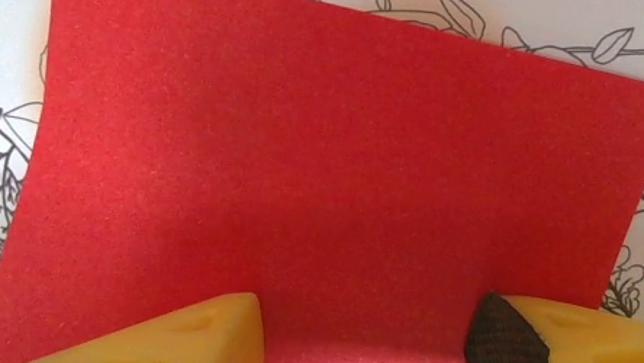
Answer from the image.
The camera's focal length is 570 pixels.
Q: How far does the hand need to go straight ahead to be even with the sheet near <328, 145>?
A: 0.006 m
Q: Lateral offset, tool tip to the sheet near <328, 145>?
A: Left: 0.008 m
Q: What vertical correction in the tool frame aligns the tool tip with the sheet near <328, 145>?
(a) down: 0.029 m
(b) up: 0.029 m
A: b
